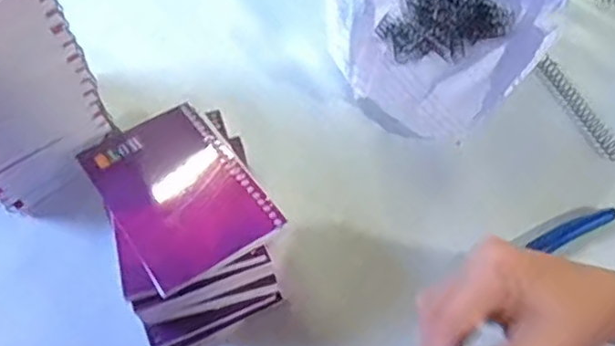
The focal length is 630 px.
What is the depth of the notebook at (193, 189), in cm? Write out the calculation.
Opposite edges: (139, 123), (224, 264)
Real size ≈ 10.2 cm
Apparent size = sqrt((224 - 139)^2 + (264 - 123)^2) = 165 px
Depth = focal length * real size / apparent size = 630 * 10.2 / 165 = 38.9 cm
